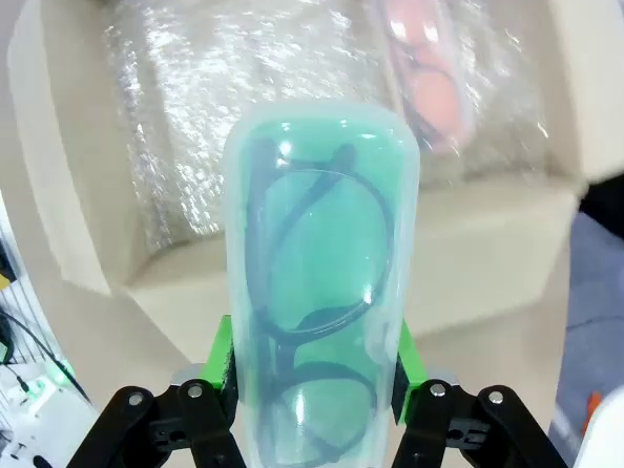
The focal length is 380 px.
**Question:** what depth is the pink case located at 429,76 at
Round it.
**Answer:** 27 cm

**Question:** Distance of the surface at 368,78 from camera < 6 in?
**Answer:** no

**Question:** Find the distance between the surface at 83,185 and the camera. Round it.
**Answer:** 23 cm

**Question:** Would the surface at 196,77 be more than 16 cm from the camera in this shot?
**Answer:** yes

